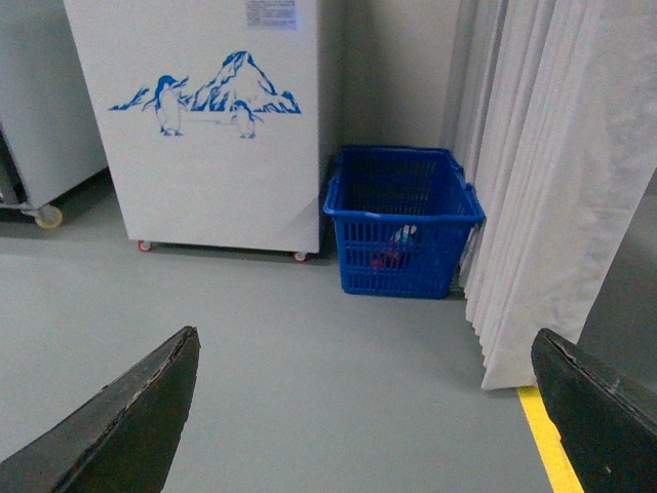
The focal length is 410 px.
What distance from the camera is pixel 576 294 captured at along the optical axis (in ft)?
2.010

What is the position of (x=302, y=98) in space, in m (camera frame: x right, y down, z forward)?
(-0.053, -0.307, 0.817)

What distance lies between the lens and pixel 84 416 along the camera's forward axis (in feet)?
0.231

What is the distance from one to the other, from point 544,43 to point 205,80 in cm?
60.4

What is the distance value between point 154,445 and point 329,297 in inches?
36.05

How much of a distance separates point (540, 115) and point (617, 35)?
13.3cm

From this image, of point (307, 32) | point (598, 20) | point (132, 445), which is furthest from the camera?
point (307, 32)

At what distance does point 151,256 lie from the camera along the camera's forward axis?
3.684ft

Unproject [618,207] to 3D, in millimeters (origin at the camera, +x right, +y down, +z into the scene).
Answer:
(384, -58, 536)

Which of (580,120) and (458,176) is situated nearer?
(580,120)

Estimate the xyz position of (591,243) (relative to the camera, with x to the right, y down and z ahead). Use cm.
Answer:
(37.0, -1.1, 57.0)

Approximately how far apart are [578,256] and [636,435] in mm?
596

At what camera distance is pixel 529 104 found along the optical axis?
0.607 meters

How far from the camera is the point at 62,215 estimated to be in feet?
4.167

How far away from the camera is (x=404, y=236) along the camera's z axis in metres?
0.884

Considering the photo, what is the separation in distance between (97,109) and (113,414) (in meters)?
0.980

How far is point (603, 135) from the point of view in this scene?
0.498m

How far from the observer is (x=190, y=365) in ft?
0.308

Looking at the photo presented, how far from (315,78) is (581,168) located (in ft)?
1.656

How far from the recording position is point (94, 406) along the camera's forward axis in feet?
0.238

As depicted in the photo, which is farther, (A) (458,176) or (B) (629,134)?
(A) (458,176)

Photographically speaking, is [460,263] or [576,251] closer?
[576,251]

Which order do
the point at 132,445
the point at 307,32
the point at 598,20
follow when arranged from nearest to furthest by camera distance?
the point at 132,445
the point at 598,20
the point at 307,32
